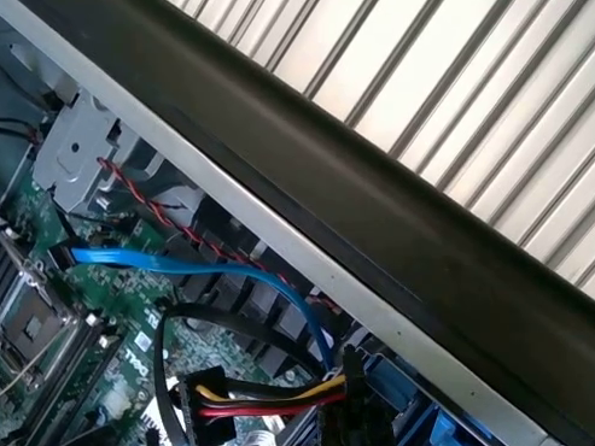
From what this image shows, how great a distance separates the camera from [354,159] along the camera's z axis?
160 mm

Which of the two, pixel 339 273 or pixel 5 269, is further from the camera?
pixel 5 269

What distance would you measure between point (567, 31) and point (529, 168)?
0.086 metres

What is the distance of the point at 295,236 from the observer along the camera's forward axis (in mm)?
164

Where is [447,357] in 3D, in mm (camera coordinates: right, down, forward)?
(46, 41, 143)

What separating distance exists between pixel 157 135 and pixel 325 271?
87mm

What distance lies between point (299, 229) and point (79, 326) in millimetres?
305

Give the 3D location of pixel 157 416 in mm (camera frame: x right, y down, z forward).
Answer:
(-107, 148, 359)

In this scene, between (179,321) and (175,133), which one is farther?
(179,321)

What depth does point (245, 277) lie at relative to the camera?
253mm

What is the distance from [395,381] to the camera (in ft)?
0.534

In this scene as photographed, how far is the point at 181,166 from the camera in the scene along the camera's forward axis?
18.4 cm

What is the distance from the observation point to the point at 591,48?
282 mm

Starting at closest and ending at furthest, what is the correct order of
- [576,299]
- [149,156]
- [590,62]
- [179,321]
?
[576,299]
[149,156]
[590,62]
[179,321]

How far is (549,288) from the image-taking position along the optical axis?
0.137 m

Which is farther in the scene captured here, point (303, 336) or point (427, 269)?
point (303, 336)

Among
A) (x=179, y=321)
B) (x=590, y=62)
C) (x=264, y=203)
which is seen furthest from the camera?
(x=179, y=321)

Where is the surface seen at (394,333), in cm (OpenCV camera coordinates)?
(3.1, 3.5, 14.9)

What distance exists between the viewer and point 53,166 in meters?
0.302

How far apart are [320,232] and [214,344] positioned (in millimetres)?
219

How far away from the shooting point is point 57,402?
37.7 centimetres

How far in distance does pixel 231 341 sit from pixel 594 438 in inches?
10.08

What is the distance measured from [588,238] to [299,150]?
0.209 m
